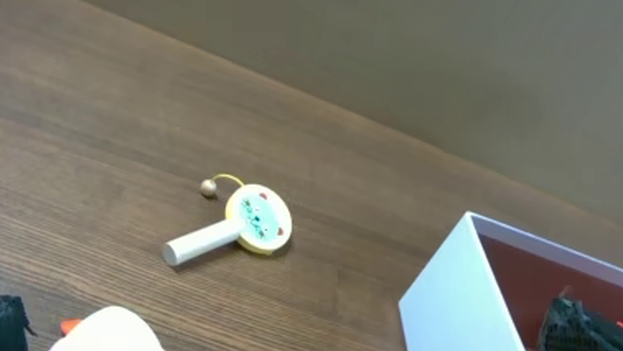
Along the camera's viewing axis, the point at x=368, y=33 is 579 mm out.
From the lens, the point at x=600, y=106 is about 616 mm away.
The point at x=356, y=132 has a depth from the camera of 595 mm.
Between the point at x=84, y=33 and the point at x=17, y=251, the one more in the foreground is the point at x=17, y=251.
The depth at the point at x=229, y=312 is 318 mm.
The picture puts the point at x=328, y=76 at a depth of 608 mm.
